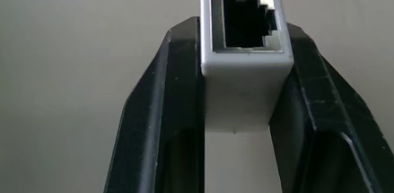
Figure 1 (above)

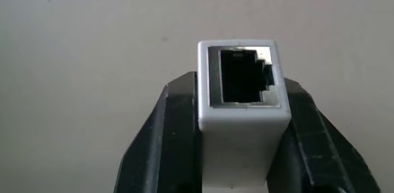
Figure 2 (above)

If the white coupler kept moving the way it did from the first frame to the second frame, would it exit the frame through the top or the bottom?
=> the bottom
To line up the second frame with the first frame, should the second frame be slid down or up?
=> up
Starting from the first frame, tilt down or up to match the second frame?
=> up
